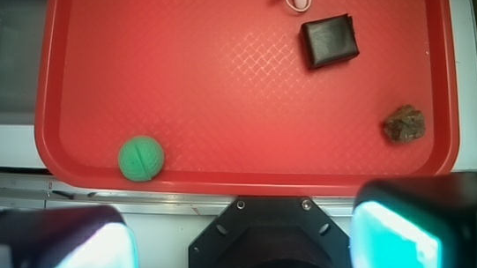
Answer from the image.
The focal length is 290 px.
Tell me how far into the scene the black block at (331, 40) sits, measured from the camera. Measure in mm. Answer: about 275 mm
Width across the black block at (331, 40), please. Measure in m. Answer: about 0.049 m
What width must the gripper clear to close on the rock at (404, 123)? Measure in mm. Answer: about 38 mm
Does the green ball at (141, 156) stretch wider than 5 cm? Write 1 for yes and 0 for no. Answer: 0
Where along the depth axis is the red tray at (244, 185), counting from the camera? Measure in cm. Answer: about 26.3 cm
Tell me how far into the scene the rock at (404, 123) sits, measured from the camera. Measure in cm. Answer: about 26.8 cm
